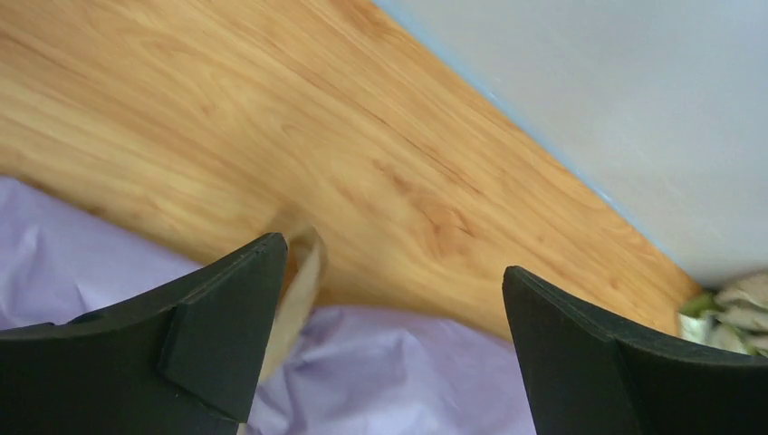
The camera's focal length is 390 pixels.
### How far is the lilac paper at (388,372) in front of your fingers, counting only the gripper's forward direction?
About 1.1 cm, forward only.

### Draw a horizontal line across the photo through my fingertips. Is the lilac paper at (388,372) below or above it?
The lilac paper at (388,372) appears below the fingertips in the photo.

